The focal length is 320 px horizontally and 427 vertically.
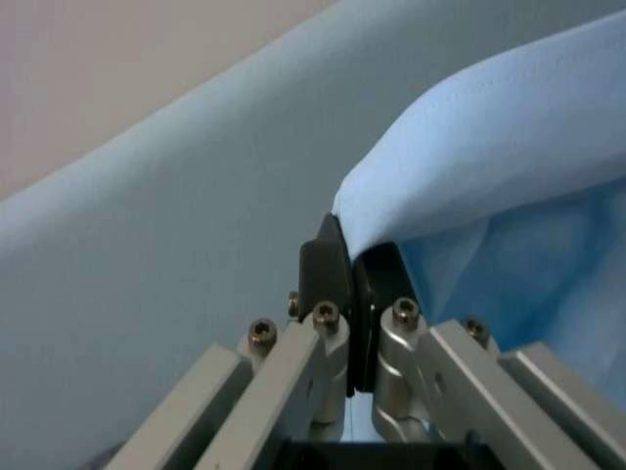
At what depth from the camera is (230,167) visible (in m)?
0.45

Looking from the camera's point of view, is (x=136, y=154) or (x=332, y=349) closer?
(x=332, y=349)

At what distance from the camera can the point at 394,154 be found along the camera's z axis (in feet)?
0.39

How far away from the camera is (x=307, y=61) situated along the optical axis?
0.42 m

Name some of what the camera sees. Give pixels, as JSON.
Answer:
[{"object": "shirt", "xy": [469, 147]}]

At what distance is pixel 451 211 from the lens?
116 millimetres

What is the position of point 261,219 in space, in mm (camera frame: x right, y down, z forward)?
(-71, -22, 479)

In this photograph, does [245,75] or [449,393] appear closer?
[449,393]

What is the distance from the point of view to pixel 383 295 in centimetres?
10.2

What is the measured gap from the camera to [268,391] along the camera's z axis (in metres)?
0.07

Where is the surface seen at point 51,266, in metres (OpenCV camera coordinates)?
(-0.386, 0.031, 0.471)

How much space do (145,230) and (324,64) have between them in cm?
31.4

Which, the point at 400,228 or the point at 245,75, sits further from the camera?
the point at 245,75

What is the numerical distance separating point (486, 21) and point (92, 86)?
0.58 metres

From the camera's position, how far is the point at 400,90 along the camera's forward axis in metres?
0.43

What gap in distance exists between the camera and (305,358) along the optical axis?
3.04 inches

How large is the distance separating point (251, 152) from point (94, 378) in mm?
411

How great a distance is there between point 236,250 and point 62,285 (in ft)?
0.88
